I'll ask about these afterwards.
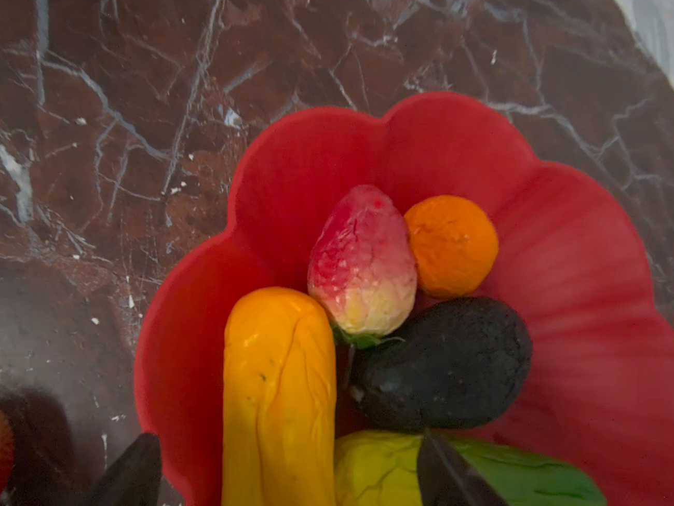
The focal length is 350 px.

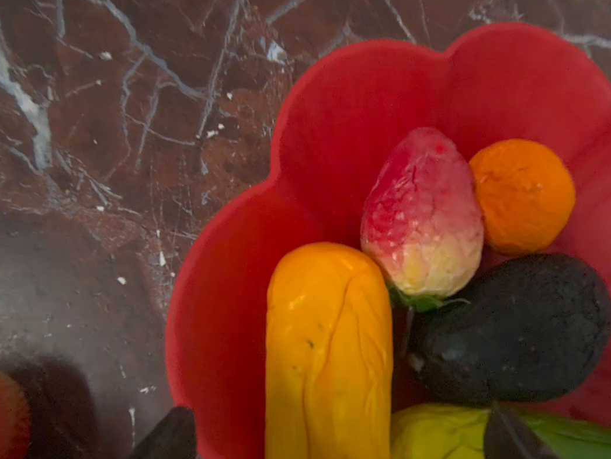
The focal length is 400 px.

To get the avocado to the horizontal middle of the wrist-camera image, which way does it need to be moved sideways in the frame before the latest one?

left

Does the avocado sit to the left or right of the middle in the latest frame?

right

